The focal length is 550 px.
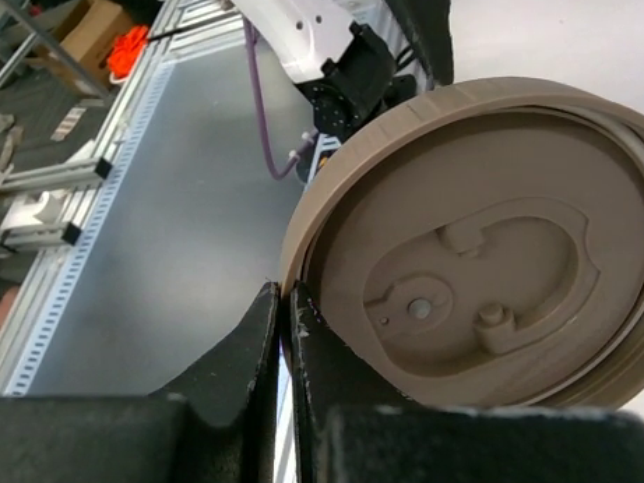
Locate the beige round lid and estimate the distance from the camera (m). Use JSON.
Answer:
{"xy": [495, 284], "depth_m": 0.166}

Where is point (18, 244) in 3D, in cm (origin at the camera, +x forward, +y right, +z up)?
(81.1, -46.2, -0.6)

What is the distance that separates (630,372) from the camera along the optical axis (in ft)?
0.56

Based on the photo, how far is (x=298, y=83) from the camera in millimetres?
497

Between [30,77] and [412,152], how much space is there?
3.53m

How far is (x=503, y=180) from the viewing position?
0.14 meters

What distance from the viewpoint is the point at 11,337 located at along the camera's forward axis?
738mm

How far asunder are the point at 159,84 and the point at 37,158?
1878mm

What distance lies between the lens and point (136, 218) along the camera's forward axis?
75.0 cm

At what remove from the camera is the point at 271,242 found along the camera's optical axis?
0.62m

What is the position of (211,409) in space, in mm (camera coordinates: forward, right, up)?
(69, -14, -21)

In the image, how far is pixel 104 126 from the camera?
0.92 m

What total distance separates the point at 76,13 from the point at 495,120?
2.94m

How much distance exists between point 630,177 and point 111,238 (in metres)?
0.71

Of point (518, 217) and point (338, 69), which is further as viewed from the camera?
point (338, 69)

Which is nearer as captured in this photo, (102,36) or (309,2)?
(309,2)

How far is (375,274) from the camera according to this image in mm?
159

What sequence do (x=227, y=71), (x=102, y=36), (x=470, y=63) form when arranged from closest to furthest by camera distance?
(x=470, y=63) → (x=227, y=71) → (x=102, y=36)
